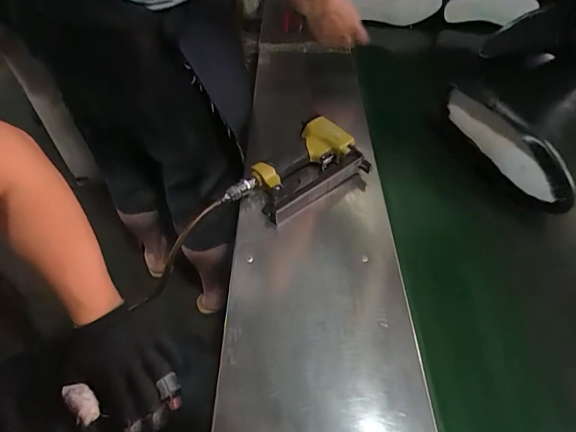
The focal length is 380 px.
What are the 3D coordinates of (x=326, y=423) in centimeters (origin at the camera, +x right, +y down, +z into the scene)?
(3.8, 20.5, 37.9)

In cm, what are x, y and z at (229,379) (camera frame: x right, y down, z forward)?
(-6.2, 17.3, 41.1)

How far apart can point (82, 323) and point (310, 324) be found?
26.6 centimetres

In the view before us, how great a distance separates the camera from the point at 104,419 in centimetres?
42.5

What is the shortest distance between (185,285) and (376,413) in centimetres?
96.8

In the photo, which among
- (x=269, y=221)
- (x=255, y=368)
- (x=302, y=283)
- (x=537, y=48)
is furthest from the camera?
(x=537, y=48)

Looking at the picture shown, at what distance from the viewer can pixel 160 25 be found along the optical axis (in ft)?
1.902

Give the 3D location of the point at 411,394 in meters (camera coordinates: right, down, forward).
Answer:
(0.128, 0.184, 0.391)

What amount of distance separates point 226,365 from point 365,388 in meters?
0.150

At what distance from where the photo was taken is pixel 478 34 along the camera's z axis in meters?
1.019

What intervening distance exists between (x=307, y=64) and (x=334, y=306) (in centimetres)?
69.6

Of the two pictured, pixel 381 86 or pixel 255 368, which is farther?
pixel 381 86

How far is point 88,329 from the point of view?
46.2cm

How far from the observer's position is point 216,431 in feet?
1.248

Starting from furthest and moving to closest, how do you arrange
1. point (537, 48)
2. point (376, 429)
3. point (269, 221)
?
point (537, 48), point (269, 221), point (376, 429)

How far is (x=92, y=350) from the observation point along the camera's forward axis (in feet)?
1.483

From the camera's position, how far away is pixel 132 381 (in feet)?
1.437

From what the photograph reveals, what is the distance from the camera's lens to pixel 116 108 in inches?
29.70

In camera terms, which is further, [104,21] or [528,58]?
[528,58]

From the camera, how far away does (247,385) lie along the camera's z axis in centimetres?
40.5

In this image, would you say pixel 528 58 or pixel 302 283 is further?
pixel 528 58

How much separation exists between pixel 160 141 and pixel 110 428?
1.752ft

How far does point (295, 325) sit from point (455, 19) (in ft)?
3.582
